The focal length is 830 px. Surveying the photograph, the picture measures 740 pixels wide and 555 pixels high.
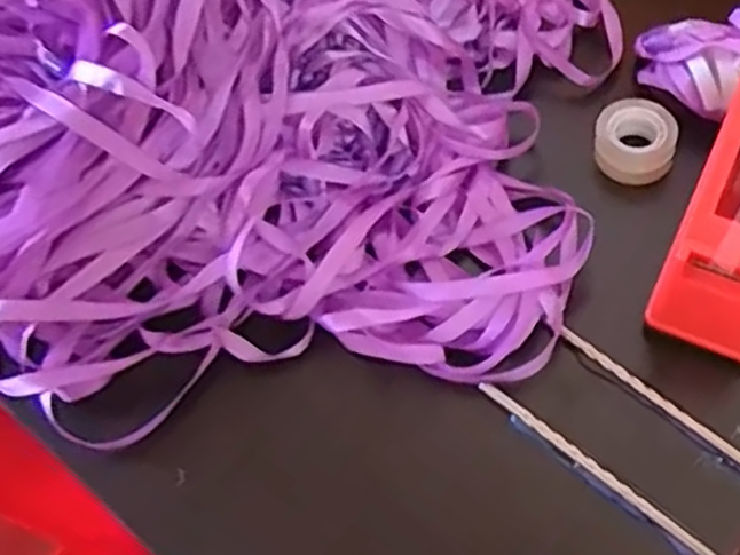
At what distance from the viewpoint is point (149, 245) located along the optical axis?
1.507 ft

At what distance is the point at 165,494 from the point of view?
0.43 metres

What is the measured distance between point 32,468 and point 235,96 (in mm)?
724

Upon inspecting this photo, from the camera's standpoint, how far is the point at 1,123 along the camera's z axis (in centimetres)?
45.6

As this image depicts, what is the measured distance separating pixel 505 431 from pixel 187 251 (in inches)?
7.57

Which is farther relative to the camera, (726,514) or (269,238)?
(269,238)

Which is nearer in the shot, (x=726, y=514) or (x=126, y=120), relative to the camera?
(x=726, y=514)

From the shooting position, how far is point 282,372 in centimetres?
45.5

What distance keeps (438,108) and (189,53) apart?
130mm

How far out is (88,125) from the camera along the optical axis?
17.59 inches

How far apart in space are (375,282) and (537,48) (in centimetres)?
19.9

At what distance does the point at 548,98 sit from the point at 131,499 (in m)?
0.33

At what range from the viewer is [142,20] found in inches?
17.85

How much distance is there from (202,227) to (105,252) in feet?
0.15

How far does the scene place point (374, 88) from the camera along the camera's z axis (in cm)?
47.1

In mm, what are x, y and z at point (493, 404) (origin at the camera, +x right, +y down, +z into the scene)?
(63, 64, 420)

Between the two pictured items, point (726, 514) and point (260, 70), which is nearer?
point (726, 514)

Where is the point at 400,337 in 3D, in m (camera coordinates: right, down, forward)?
(0.018, 0.030, 0.429)

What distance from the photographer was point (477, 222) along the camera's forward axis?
465 millimetres

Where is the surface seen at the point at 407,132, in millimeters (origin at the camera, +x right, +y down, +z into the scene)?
(24, -82, 480)

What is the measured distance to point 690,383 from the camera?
0.41 m
